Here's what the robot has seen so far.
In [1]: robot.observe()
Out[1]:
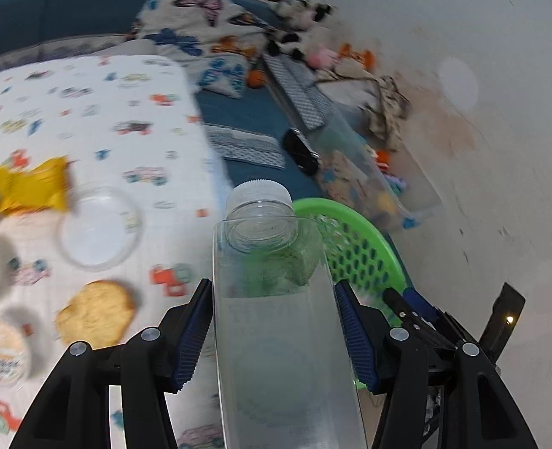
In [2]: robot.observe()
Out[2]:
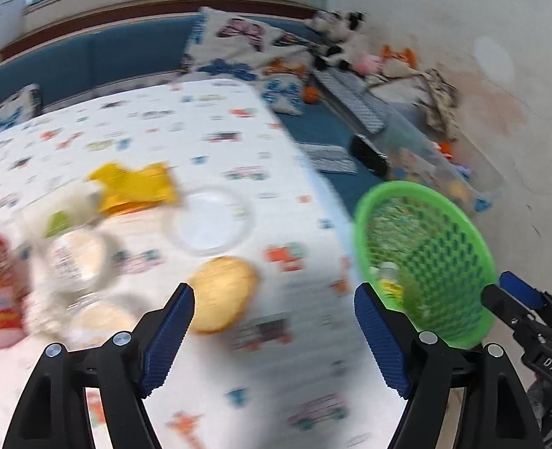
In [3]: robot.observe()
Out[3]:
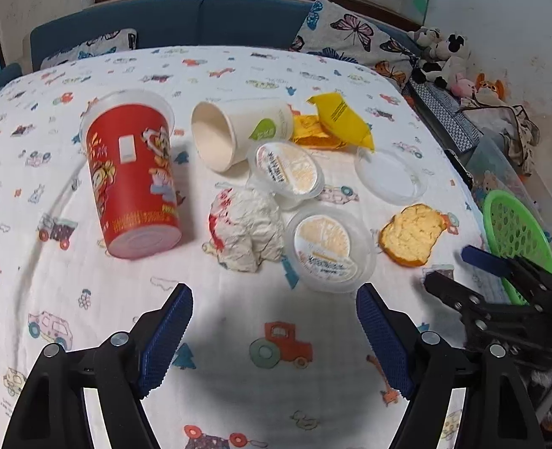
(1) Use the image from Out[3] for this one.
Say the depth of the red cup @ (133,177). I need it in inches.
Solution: 5.8 inches
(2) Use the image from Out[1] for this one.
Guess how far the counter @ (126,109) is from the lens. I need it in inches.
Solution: 12.0 inches
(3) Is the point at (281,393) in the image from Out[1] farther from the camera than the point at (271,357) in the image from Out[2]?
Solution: no
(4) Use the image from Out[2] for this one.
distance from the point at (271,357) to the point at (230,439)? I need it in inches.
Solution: 3.3 inches
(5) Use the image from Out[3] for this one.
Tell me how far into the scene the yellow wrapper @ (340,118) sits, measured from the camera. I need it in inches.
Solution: 9.6 inches
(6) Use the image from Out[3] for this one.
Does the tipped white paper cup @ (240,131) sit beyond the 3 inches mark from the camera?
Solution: yes
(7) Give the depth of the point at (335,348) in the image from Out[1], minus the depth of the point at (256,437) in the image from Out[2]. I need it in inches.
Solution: -2.6 inches
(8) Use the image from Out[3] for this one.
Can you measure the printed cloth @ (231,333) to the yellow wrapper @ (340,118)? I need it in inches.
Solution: 8.7 inches
